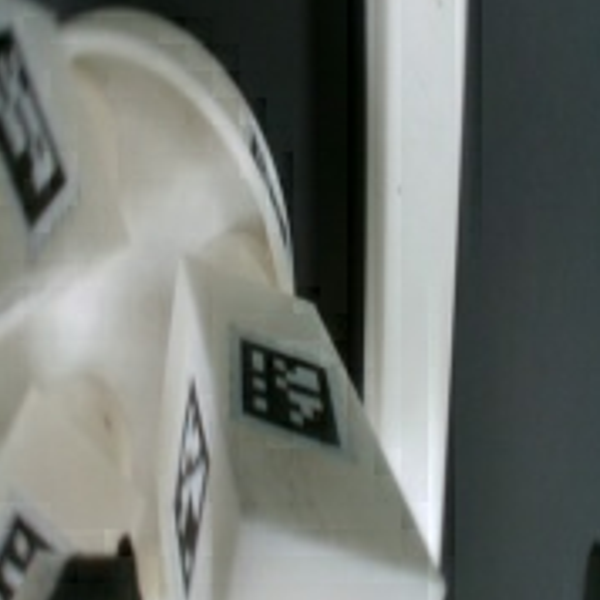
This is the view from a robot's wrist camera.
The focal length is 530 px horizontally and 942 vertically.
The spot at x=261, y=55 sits 16.2 centimetres from the camera.
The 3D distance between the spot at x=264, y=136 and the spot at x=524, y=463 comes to 11.8 centimetres.
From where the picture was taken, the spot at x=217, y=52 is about 16.2 centimetres away.
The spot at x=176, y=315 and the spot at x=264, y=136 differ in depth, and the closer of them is the spot at x=176, y=315.
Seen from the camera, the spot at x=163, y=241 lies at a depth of 16.4 centimetres.
